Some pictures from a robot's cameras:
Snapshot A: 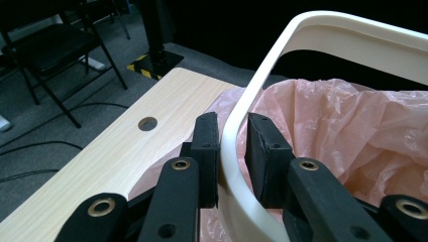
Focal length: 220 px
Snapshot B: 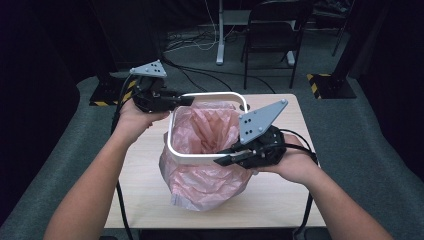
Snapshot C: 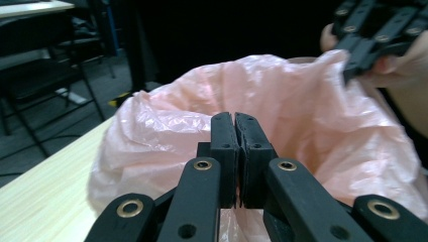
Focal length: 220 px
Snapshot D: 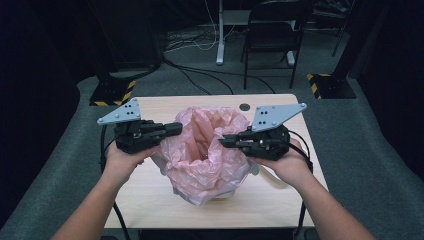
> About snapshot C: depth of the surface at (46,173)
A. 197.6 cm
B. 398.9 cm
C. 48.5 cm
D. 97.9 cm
C. 48.5 cm
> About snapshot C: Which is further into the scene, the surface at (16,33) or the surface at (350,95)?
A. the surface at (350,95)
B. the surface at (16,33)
B. the surface at (16,33)
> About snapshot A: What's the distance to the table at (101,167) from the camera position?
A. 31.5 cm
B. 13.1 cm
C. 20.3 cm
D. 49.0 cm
D. 49.0 cm
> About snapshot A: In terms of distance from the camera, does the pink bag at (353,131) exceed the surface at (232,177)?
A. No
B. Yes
B. Yes
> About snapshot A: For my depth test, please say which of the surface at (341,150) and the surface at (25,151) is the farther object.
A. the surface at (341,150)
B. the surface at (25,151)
B. the surface at (25,151)
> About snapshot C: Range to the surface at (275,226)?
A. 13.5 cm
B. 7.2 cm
B. 7.2 cm
